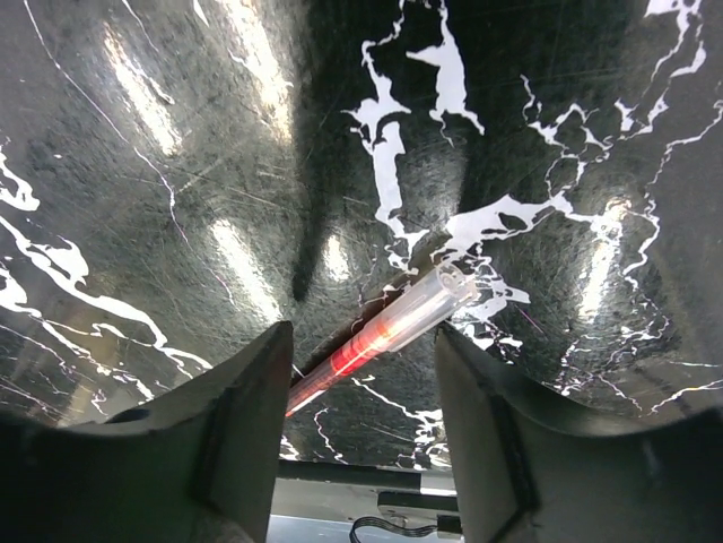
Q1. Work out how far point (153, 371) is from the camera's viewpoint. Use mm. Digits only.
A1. 211

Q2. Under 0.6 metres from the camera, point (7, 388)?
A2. yes

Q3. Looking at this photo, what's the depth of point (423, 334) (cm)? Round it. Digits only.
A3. 16

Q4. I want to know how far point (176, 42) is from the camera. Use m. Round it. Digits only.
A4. 0.09

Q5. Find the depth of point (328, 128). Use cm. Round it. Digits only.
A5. 10

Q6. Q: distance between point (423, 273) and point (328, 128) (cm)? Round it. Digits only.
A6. 5

